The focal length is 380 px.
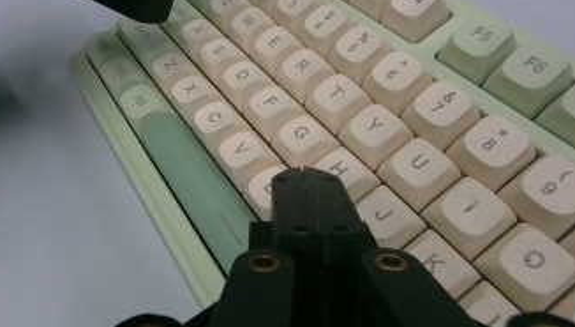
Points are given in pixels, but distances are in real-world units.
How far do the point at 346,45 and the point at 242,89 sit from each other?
0.041 metres

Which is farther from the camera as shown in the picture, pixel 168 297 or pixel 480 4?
pixel 480 4

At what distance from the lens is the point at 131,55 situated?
17.2 centimetres

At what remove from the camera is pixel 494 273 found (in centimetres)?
9.9

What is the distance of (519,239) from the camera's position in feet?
0.326

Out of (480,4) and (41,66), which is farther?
(41,66)

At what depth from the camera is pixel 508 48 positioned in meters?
0.125

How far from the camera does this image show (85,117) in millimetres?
194

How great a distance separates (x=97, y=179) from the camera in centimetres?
17.1

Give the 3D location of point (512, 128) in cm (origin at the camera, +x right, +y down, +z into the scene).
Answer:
(6.4, -1.0, 11.2)

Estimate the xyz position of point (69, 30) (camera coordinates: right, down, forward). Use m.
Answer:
(-0.139, -0.084, 0.239)

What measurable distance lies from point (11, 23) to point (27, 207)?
0.160 m

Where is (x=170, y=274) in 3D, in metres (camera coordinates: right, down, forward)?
(-0.044, 0.042, 0.142)

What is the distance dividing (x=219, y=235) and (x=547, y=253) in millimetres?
88

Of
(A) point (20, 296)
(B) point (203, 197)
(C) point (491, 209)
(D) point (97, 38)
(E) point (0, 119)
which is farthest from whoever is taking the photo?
(E) point (0, 119)

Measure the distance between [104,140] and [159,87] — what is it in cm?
4.7

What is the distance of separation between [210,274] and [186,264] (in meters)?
0.010

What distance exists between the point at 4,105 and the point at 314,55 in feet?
0.603

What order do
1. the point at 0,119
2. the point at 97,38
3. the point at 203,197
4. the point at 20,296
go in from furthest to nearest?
1. the point at 0,119
2. the point at 97,38
3. the point at 20,296
4. the point at 203,197

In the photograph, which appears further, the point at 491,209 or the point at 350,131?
the point at 350,131

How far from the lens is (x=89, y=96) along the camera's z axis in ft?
0.556

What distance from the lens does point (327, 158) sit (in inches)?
4.81

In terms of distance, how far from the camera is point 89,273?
147 millimetres
